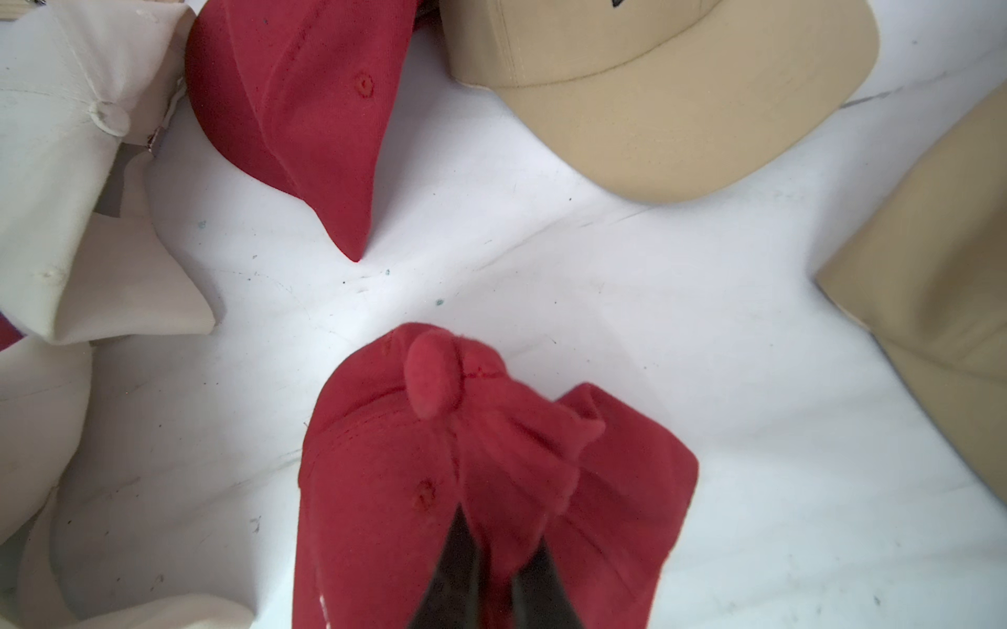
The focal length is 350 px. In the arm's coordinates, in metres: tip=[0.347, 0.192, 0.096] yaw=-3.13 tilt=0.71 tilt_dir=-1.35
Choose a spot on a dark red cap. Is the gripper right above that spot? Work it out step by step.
Dark red cap: pixel (295, 66)
Where the gripper would land: (494, 502)
Offset right in the picture ≈ -0.077 m
Offset up in the picture ≈ 0.139 m
Picture right, in the arm's axes = (cos(yaw), sin(yaw)) = (cos(-3.13), sin(-3.13)) = (-1.000, -0.012)
Picture up, in the arm's axes = (-sin(yaw), cos(yaw)) = (0.012, -1.000)
Move = offset right * picture right + offset up * picture up = -0.077 * (-1.000, -0.012) + 0.139 * (0.012, -1.000) = (0.079, -0.138) m
Goal = tip + move = (0.347, 0.192) + (0.079, -0.138) = (0.426, 0.054) m
Length of the move = sqrt(0.079^2 + (-0.138)^2) = 0.159 m
Lined up (within 0.02 m)? 0.159 >= 0.02, so no
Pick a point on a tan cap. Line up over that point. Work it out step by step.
Tan cap: pixel (666, 93)
Where the gripper would land: (494, 502)
Offset right in the picture ≈ 0.075 m
Offset up in the picture ≈ 0.160 m
Picture right, in the arm's axes = (cos(yaw), sin(yaw)) = (cos(-3.13), sin(-3.13)) = (-1.000, -0.012)
Picture up, in the arm's axes = (-sin(yaw), cos(yaw)) = (0.012, -1.000)
Move = offset right * picture right + offset up * picture up = 0.075 * (-1.000, -0.012) + 0.160 * (0.012, -1.000) = (-0.073, -0.161) m
Goal = tip + move = (0.347, 0.192) + (-0.073, -0.161) = (0.274, 0.031) m
Length of the move = sqrt((-0.073)^2 + (-0.161)^2) = 0.177 m
Lined up before the move (within 0.02 m)? 0.177 >= 0.02, so no
